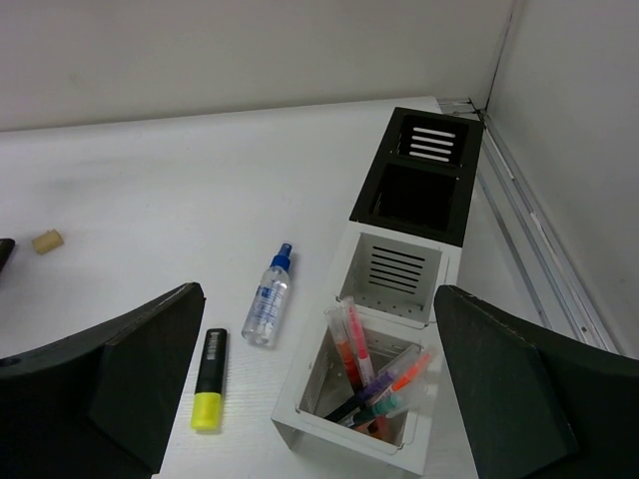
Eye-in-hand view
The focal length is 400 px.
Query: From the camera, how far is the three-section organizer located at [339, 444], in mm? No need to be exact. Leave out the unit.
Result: 258
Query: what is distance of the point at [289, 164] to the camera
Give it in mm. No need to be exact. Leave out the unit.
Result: 616
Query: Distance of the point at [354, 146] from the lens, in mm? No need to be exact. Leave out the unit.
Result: 633
